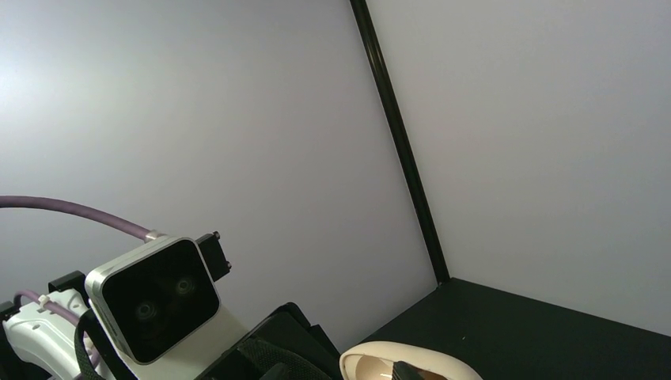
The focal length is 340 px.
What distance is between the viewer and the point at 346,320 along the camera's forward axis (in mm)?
869

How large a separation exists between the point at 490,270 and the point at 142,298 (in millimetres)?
883

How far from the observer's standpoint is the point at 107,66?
64.4 centimetres

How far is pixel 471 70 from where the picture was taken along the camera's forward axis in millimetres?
712

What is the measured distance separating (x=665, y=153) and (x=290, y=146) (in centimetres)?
66.9

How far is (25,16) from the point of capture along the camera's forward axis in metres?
0.591

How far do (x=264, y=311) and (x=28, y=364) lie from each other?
0.462 metres

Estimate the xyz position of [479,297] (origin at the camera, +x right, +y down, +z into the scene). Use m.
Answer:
(0.368, 0.265, 0.851)

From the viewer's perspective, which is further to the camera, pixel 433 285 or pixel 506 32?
pixel 433 285

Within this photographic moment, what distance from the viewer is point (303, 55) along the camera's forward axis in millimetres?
834

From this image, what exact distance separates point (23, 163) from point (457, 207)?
0.914m

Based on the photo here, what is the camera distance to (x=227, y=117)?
2.446 ft

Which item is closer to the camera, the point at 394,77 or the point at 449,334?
the point at 449,334

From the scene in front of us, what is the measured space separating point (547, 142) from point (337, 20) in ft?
1.907

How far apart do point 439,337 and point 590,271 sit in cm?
32.7

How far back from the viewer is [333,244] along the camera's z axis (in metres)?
0.861

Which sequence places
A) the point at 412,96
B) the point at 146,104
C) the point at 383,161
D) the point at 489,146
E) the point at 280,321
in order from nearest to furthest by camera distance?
the point at 280,321
the point at 146,104
the point at 489,146
the point at 412,96
the point at 383,161

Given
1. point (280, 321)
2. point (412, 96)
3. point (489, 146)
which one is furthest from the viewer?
point (412, 96)

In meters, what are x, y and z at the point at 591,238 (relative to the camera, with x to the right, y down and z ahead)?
(0.483, 0.088, 0.630)

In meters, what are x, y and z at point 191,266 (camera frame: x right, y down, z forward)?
(-0.063, 0.034, 0.155)

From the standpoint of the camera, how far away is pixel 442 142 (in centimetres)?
85.0

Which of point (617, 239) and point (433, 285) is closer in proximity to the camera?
point (617, 239)

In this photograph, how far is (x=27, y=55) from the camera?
0.591m
